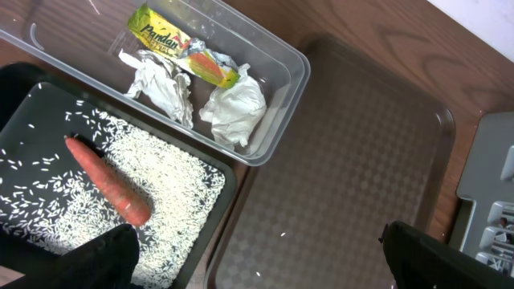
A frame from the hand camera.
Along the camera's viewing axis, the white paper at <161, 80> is 29.4 cm out.
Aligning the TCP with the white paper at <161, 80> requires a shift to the left.
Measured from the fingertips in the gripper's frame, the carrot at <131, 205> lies 14.4 cm left, 11.9 cm down and 16.2 cm forward.
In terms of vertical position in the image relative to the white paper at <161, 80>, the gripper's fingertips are further down.
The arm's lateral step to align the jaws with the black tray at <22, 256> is 25.3 cm left.
